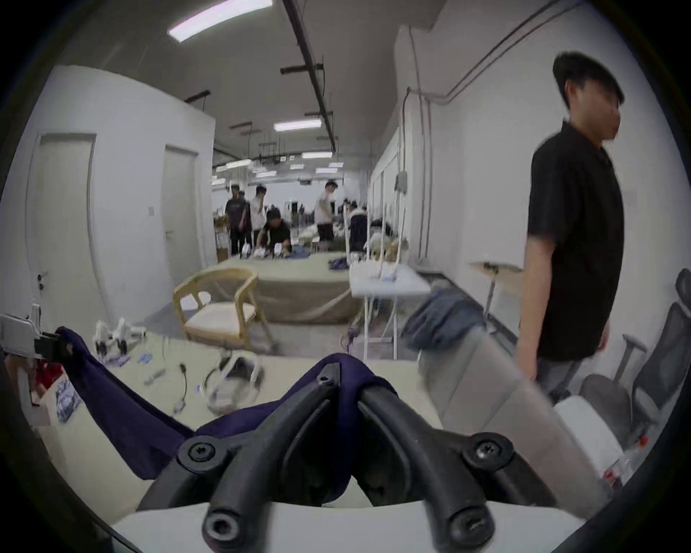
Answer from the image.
From where this photo was taken, how far away is the spot at pixel <459, 238>? Tell me briefly. Answer: Somewhere near 2.50 m.
From where this photo was taken, how far away is the spot at pixel <442, 232>? Tell me briefly. Answer: Somewhere near 2.93 m.
From where this photo was taken, how far away is the spot at pixel <414, 407>? Tell me briefly. Answer: Somewhere near 0.59 m.
From where this photo was taken, how far away is the spot at pixel <416, 128>? Tell me briefly. Answer: Somewhere near 2.67 m.
From where this photo was taken, how far away is the spot at pixel <419, 347>? Tell me briefly. Answer: Somewhere near 0.61 m.
From where this photo was taken, how far away is the spot at pixel <400, 287>? Tell me briefly. Answer: Somewhere near 1.02 m.
Depth reading at the spot at pixel <324, 346>? Tell me briefly. Answer: Depth: 1.78 m.
